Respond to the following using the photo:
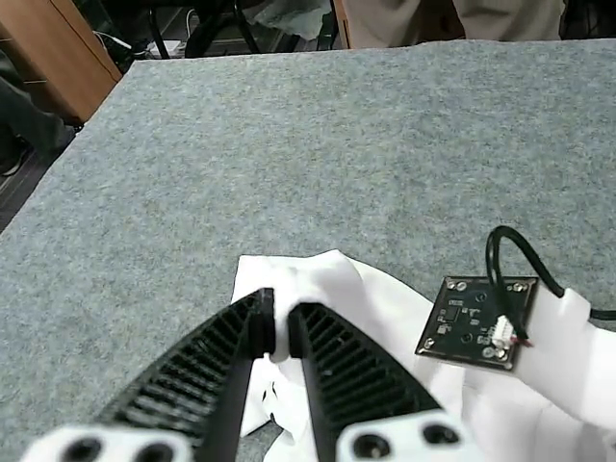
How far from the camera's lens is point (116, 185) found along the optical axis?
0.53m

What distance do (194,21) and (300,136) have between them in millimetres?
1777

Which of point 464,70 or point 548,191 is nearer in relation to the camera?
point 548,191

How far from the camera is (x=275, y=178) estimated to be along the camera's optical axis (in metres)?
0.47

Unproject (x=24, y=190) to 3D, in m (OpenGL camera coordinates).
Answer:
(-1.098, 0.146, -1.786)

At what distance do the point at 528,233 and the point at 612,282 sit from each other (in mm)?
66

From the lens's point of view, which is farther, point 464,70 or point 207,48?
point 207,48

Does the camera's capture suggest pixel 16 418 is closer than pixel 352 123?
Yes

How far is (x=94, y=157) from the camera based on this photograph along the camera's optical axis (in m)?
0.58

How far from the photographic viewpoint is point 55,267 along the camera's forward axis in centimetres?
48.0

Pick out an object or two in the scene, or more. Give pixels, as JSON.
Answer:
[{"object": "white shirt", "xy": [319, 279]}]

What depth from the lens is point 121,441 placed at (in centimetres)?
7.2

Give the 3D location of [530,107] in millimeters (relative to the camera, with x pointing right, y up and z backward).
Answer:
(235, 119, -440)

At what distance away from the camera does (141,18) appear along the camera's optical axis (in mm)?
2191

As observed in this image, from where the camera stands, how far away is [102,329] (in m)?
0.41

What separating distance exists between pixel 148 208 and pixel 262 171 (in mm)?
134

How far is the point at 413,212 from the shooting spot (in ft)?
1.30

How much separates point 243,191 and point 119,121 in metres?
0.27
